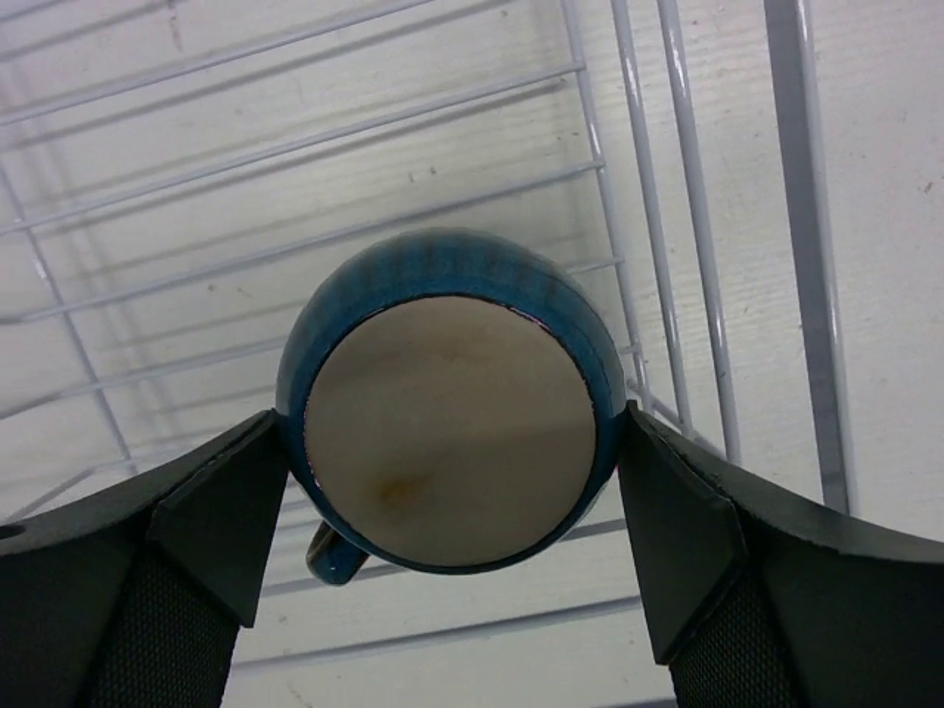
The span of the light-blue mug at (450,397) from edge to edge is 74mm.
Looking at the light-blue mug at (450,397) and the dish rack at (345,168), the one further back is the dish rack.
